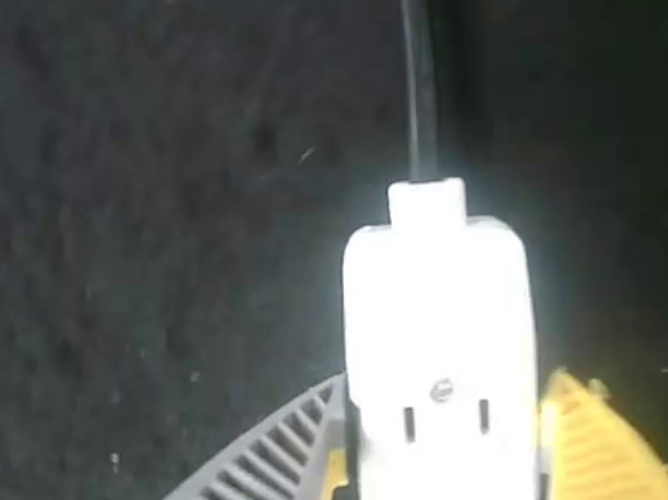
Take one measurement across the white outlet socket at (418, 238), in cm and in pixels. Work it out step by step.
True size: about 2.7 cm
Endpoints: (347, 244), (513, 231)
Size in the image = sqrt((513 - 347)^2 + (244 - 231)^2) = 167 px
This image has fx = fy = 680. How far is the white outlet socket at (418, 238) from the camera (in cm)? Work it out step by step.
Depth = focal length * true size / size in the image = 680 * 2.7 / 167 = 11.0 cm
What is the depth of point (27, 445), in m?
0.137
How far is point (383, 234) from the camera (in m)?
0.109
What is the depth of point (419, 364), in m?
0.112
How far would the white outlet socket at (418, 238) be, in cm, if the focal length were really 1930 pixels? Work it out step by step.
Depth = focal length * true size / size in the image = 1930 * 2.7 / 167 = 31.2 cm
